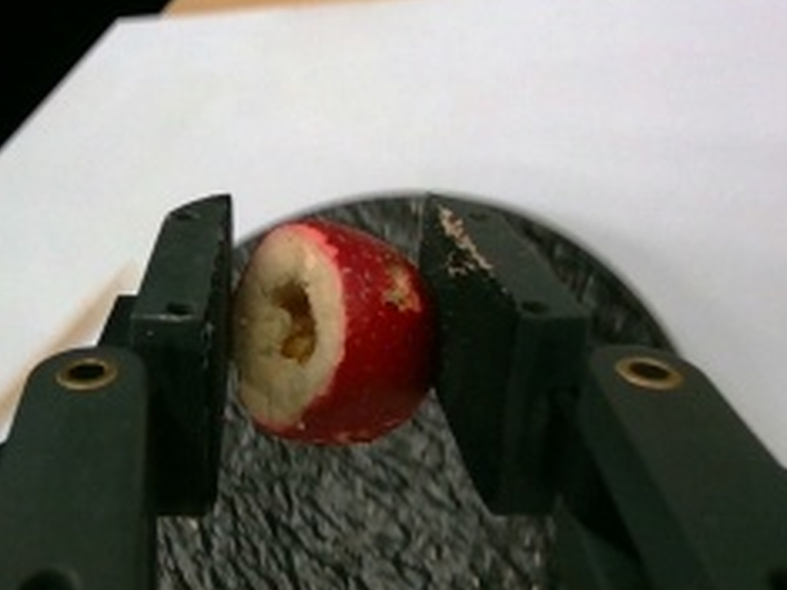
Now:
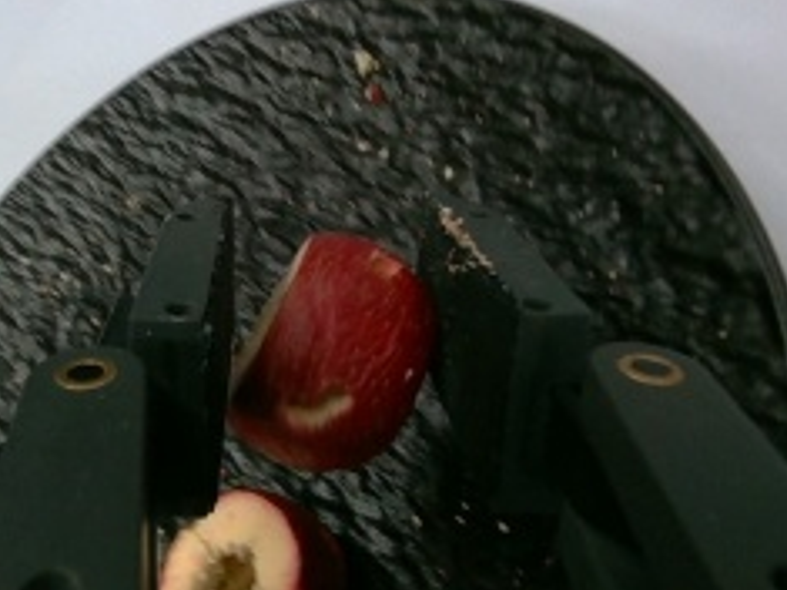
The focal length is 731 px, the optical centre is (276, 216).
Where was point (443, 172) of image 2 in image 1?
hidden
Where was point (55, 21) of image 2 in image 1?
[175, 152]
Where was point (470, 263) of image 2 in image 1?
on the gripper
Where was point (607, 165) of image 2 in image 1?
hidden
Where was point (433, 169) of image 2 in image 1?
hidden
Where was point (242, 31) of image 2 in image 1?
[354, 210]
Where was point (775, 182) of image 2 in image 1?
[725, 382]
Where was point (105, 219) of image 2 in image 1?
hidden
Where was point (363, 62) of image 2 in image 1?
hidden
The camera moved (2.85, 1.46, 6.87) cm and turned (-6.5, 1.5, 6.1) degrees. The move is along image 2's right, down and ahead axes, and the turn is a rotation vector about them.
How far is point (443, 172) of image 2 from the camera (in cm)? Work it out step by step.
In image 1: hidden, so can't triangulate
Estimated depth ~ 14.2 cm
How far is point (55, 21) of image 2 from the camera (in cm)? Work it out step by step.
In image 1: (175, 152)
Lens distortion: small
Without the rotation = (175, 152) rotated by (6.5, -1.5, -6.1) degrees = (143, 79)
Parallax in x = 143 - 55 = 88 px
Pixels from centre = 143 - 276 = -133 px
Depth = (focal length * move right - pixels from centre * move ahead) / parallax = (731 * 2.85 - (-133) * 6.87) / 88 = (2083.35 - (-913.71)) / 88 = 2997.06 / 88 = 34.1 cm
